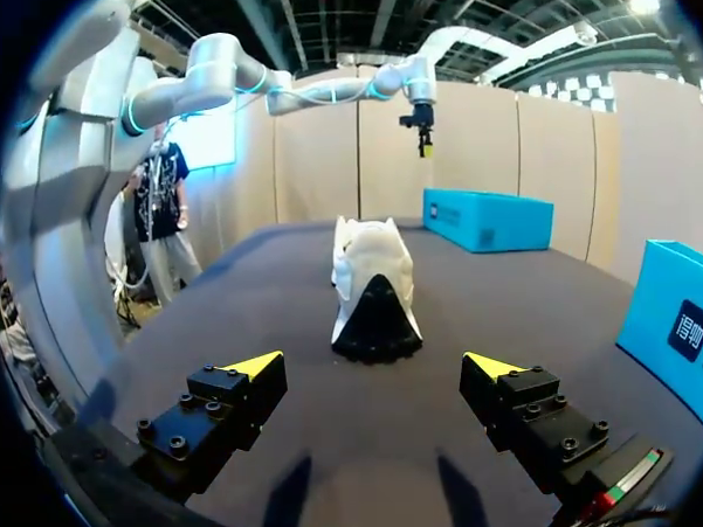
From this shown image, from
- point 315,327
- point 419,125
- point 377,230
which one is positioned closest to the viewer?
point 377,230

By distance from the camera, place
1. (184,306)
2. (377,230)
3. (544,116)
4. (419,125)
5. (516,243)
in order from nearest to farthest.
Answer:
1. (377,230)
2. (184,306)
3. (516,243)
4. (419,125)
5. (544,116)

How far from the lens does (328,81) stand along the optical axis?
2.306 ft

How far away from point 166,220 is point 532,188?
2895 mm

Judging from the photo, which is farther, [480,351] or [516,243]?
[516,243]

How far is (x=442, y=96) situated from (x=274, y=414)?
227.3 centimetres

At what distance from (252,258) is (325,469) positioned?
1.743 ft

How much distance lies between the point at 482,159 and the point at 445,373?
208.5 cm

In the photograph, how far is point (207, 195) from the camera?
6.231ft

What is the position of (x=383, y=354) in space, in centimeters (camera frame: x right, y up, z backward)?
(3.0, -8.9, -22.7)

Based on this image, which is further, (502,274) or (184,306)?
(502,274)

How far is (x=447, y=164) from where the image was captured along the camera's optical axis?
1821 mm

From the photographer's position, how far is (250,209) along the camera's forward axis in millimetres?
2068

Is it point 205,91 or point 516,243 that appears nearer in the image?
point 205,91

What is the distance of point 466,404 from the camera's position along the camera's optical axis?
0.160 m

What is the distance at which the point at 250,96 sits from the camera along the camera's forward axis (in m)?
1.673

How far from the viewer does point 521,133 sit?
155.8 centimetres

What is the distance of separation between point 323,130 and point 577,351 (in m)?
1.965

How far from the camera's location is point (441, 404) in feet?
0.542

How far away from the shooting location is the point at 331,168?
1.805 metres

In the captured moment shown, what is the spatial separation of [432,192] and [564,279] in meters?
0.509

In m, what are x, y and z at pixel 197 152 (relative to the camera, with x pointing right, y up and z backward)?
(-1.370, 0.961, -1.684)

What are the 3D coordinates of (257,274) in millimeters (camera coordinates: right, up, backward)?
(-190, -21, -473)
